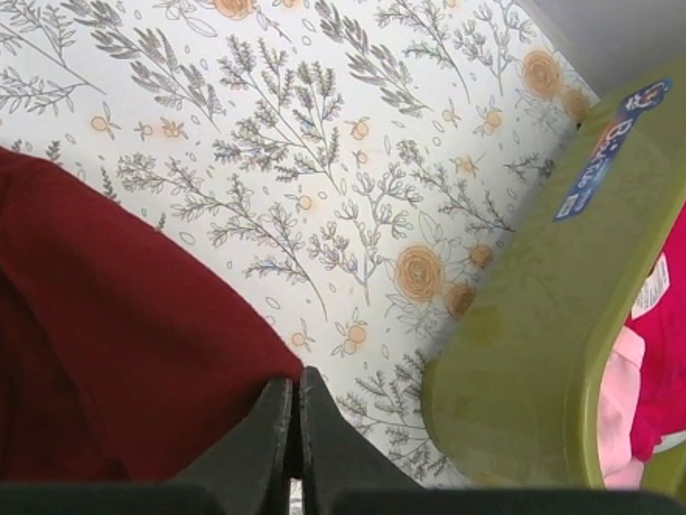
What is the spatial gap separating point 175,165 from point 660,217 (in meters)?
0.266

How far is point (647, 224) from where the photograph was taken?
1.028 ft

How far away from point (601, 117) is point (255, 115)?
254mm

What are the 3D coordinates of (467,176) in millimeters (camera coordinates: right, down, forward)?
(91, -59, 464)

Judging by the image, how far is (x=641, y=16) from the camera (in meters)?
0.498

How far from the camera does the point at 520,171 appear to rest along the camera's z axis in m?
0.487

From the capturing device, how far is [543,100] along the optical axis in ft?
1.662

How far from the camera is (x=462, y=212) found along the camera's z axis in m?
0.459

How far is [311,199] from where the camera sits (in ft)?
1.335

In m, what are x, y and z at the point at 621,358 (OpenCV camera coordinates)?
(0.134, 0.049, 0.300)

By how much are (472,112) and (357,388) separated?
0.224 m

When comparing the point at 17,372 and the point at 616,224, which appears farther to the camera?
the point at 616,224

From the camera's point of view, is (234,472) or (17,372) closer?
(234,472)

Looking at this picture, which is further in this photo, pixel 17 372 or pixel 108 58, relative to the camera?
pixel 108 58

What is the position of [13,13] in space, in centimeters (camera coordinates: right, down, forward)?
(-18.6, -13.8, 34.1)

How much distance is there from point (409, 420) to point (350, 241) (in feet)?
0.425

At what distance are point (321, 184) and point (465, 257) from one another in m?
0.123

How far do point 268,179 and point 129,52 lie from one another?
0.112 m

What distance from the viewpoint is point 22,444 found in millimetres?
288

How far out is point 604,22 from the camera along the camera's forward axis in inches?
20.34

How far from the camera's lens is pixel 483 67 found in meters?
0.484

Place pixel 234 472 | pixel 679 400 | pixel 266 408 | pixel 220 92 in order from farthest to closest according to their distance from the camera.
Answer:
1. pixel 679 400
2. pixel 220 92
3. pixel 266 408
4. pixel 234 472

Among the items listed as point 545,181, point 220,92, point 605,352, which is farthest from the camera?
point 545,181
